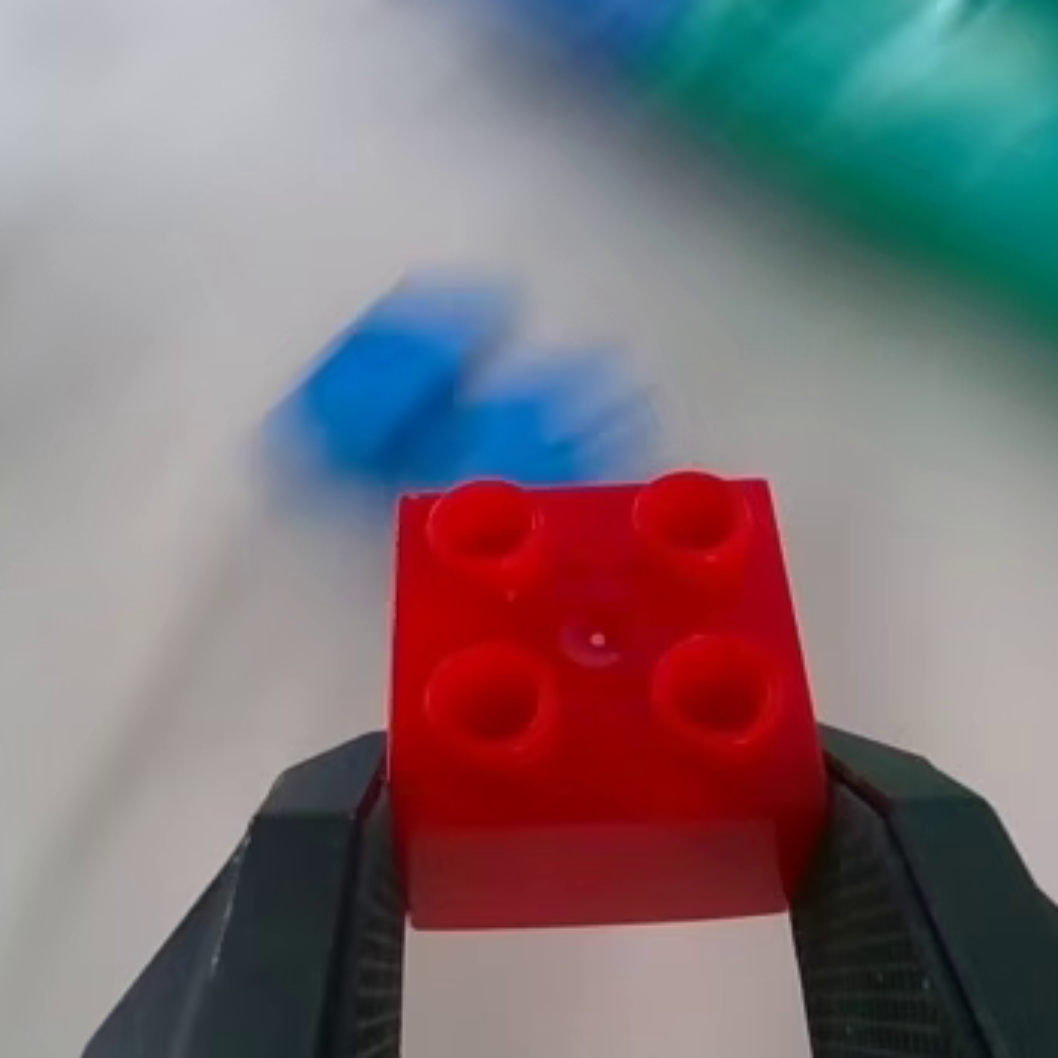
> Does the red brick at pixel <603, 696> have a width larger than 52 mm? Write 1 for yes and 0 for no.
0
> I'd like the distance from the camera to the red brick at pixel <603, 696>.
86 mm.
